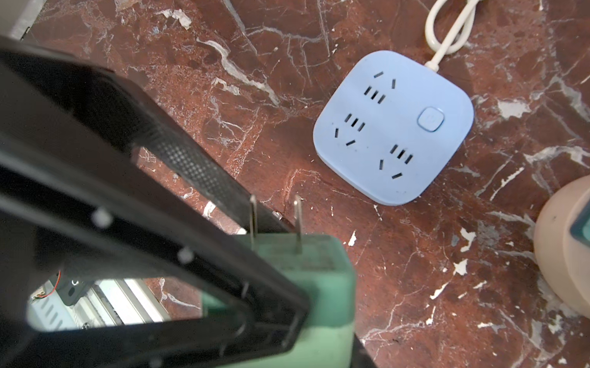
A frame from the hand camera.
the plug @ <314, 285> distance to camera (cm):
6.4
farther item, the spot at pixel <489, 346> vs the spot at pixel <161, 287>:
spot at pixel <161, 287>
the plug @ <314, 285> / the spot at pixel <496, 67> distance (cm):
25.4
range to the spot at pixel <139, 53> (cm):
30.7
